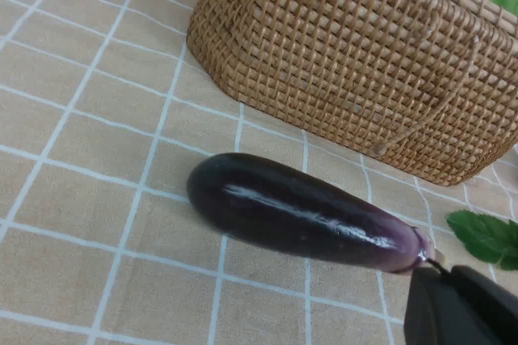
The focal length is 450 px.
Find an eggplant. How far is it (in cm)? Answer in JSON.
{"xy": [271, 205], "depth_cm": 21.8}
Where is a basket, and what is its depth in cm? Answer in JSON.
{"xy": [422, 80], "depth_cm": 28.3}
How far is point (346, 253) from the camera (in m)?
0.235
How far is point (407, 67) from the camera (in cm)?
27.8
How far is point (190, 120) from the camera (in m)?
0.293
